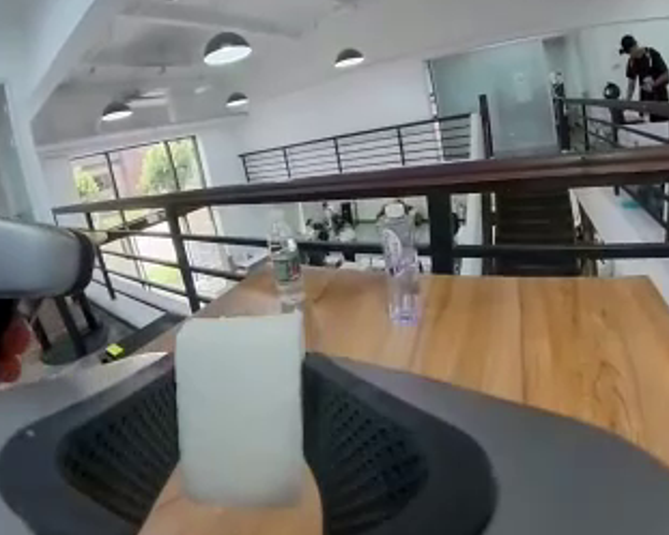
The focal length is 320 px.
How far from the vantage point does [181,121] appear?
4.86 meters

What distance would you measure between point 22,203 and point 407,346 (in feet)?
10.95

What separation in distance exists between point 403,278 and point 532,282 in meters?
0.32

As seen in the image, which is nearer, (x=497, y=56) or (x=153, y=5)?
(x=153, y=5)

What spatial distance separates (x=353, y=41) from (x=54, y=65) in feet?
16.23

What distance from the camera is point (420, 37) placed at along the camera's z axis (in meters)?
4.58

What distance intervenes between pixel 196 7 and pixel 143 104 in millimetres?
1936

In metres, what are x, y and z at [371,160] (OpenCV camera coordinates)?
(0.725, -1.949, 5.845)

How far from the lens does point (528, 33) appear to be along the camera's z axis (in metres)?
4.06

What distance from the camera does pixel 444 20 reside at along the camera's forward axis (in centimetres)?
430.7

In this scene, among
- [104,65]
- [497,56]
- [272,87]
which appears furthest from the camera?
[272,87]

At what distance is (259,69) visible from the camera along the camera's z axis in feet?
18.54

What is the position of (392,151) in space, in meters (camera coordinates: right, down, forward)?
(1.098, -2.030, 5.648)

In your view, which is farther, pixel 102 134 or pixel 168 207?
pixel 102 134

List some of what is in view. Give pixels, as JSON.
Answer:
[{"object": "white block", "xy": [242, 407]}]

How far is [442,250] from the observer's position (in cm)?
86.2

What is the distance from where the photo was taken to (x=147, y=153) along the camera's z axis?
5273mm

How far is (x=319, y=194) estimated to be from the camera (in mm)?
972
